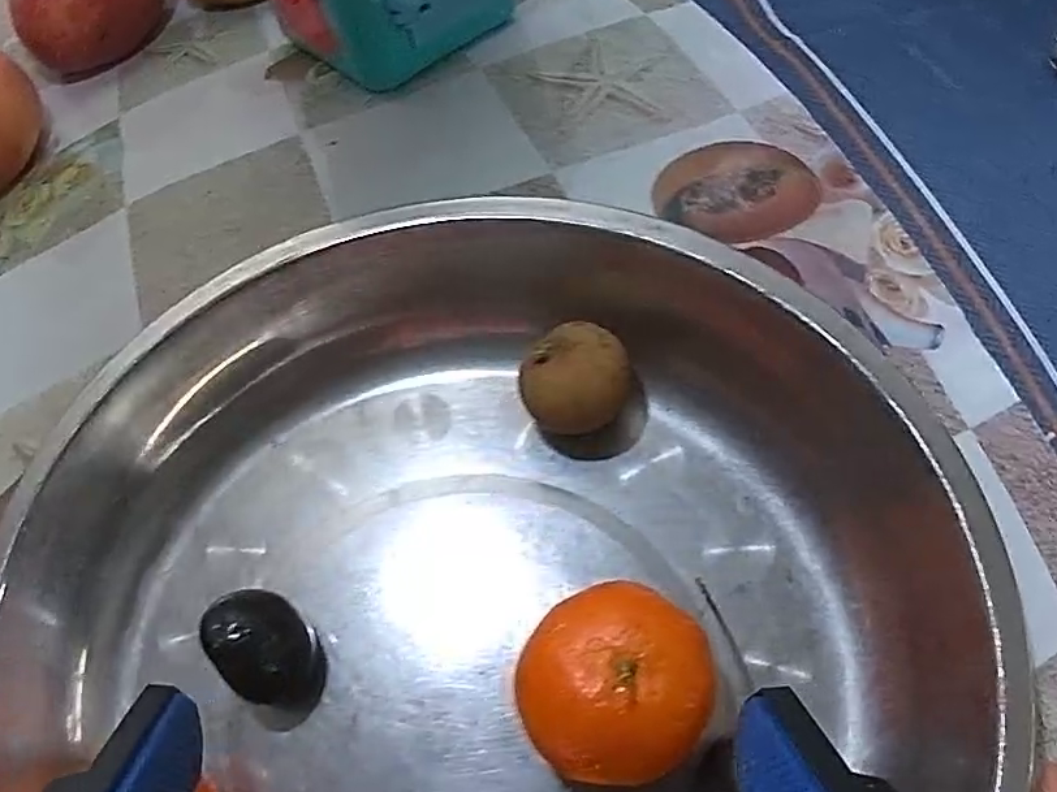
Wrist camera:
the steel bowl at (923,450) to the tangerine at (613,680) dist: 8.1 centimeters.
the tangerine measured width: 3.9 centimeters.
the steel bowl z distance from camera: 14.7 centimeters.
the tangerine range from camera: 14.1 centimeters.
